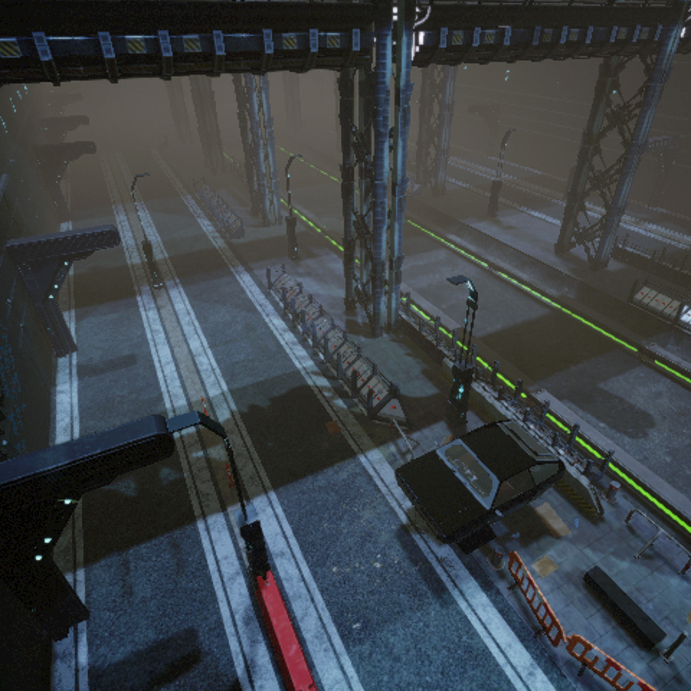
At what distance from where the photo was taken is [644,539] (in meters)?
12.0

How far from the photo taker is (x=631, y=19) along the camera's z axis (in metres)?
17.5

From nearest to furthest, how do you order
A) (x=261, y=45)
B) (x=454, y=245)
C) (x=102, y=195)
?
(x=261, y=45), (x=454, y=245), (x=102, y=195)

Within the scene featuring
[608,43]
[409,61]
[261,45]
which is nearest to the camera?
[261,45]

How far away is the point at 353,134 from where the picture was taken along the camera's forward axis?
16999 mm

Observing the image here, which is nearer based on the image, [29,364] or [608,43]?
[29,364]

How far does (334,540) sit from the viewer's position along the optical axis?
12.3 meters

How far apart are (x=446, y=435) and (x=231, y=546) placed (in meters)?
7.46

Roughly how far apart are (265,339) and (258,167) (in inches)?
552

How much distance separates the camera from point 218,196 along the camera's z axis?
33852mm

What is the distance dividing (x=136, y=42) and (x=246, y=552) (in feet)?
41.5

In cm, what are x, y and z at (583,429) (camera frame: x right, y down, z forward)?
(834, 294, 1583)

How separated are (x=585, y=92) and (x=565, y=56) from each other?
75.3 ft

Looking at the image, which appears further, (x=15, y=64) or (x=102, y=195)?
(x=102, y=195)

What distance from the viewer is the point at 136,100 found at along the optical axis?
73.6 metres

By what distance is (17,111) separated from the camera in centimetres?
3054

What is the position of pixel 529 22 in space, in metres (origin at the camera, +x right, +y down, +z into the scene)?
(6.41, -11.25, 15.83)

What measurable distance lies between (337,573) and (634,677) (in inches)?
255

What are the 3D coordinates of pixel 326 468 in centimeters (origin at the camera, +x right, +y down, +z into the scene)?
(-58, 382, 1432)

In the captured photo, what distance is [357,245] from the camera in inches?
1235

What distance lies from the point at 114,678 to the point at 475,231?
28.8 meters

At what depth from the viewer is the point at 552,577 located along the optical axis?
1128 centimetres

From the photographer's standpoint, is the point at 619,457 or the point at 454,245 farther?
the point at 454,245
